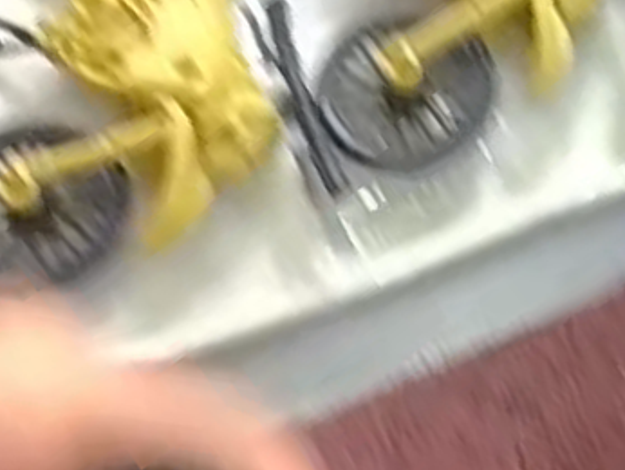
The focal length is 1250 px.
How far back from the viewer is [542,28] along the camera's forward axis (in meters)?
0.257

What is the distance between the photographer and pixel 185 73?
0.845 feet

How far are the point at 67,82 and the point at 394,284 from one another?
3.45 inches

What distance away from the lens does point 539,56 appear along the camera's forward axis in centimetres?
25.8

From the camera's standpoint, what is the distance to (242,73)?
263mm

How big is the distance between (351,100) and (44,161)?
64 millimetres

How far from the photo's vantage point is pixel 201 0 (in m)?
0.271

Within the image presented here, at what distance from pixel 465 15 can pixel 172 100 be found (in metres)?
0.063

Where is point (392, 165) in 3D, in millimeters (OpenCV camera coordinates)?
(17, -15, 263)

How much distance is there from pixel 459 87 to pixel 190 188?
0.198 ft

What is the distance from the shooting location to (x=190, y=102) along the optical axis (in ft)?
0.836

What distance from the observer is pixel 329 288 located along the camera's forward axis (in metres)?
0.261

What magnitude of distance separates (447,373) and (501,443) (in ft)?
0.059

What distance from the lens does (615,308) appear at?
263 millimetres

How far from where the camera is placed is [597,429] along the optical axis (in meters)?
0.256

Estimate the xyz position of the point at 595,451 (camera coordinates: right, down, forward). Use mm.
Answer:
(58, 44, 255)

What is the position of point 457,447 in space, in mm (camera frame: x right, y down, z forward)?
(30, 43, 257)
